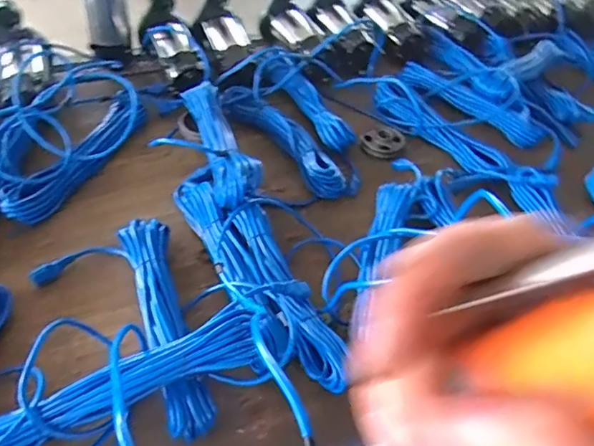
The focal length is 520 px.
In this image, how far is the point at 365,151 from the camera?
1.044 meters

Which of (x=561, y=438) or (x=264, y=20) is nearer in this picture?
(x=561, y=438)

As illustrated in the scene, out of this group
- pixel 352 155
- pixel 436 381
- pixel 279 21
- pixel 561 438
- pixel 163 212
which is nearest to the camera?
pixel 561 438

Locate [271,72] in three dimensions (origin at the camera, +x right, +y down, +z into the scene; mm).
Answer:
(-57, -336, 1153)

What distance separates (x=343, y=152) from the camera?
101.5 cm

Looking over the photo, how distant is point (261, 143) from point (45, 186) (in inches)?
16.68

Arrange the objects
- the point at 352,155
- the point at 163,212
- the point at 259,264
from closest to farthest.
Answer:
the point at 259,264, the point at 163,212, the point at 352,155

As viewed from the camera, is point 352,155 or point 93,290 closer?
point 93,290

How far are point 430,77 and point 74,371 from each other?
0.956m

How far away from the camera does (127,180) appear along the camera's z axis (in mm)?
935

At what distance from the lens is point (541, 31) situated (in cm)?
140.0

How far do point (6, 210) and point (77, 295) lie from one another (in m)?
0.187

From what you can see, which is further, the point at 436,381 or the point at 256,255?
the point at 256,255

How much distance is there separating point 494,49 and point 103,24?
96.1 centimetres

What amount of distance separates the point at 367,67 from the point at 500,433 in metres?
1.180

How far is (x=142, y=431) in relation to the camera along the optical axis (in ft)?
2.018

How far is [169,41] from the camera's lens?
1174 mm

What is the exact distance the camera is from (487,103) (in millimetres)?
1135

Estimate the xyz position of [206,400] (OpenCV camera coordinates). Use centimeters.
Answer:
(-10.8, 21.3, 62.2)

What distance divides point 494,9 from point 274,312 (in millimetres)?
1126

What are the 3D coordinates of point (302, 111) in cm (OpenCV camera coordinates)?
(1.1, -23.9, 111.3)

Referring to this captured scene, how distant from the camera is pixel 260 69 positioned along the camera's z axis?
1.104 metres

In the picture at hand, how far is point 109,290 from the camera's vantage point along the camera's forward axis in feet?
2.661
